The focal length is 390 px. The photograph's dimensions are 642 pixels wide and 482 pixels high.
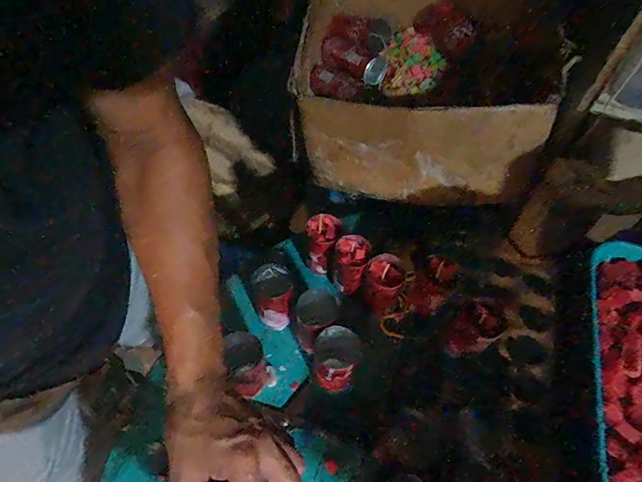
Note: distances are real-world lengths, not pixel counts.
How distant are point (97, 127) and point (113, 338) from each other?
0.264m

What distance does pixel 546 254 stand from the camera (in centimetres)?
54.2

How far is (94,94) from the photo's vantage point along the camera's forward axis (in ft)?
1.032

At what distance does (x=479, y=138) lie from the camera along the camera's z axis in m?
0.523

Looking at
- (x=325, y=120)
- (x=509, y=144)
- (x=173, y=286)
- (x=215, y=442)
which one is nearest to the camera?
(x=215, y=442)

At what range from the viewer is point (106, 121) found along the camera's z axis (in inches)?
12.76

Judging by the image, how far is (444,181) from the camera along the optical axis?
0.593m

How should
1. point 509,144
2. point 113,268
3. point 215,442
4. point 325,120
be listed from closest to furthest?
point 215,442, point 113,268, point 509,144, point 325,120

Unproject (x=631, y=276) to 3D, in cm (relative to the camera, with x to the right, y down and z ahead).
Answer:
(27.7, 3.1, 34.7)

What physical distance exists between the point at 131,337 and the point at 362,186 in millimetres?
420

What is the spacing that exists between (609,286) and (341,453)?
337 millimetres

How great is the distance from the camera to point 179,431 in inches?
12.77

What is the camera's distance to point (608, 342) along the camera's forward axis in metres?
0.316

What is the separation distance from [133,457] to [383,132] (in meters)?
0.536

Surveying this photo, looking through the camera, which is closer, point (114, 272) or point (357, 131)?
point (114, 272)

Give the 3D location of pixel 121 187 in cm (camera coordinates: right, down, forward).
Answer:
(-18.2, -4.9, 35.4)

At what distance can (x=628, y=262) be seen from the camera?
0.359 metres

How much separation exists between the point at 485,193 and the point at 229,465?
485mm

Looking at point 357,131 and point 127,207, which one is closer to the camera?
point 127,207

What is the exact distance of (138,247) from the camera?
1.245ft

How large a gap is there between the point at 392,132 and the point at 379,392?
36.0 centimetres

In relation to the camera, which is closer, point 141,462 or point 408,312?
point 141,462

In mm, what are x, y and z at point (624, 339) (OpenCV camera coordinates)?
(245, 79, 314)
